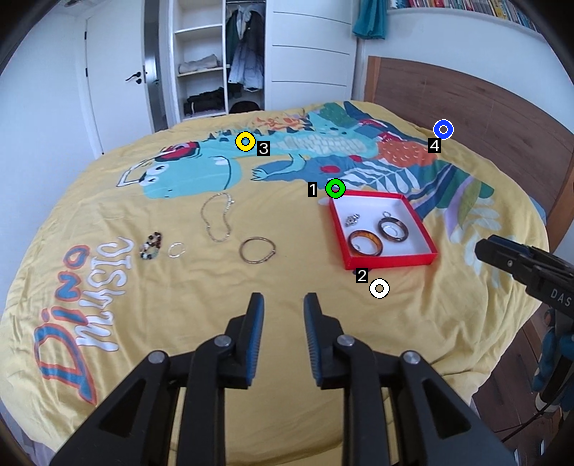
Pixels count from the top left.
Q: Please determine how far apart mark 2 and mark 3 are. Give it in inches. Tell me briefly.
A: The estimated distance from mark 3 to mark 2 is 29.5 inches.
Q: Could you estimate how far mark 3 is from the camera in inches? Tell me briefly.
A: The depth at mark 3 is 32.4 inches.
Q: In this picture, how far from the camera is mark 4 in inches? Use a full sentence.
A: From the viewpoint of this photo, mark 4 is 31.6 inches away.
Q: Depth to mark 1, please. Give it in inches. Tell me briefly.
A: The camera sees mark 1 at a depth of 22.0 inches.
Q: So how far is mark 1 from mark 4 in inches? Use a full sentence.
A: A straight line from mark 1 to mark 4 would be 33.5 inches long.
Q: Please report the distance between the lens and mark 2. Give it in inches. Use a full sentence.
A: Seen from the camera, mark 2 lies at a depth of 14.0 inches.
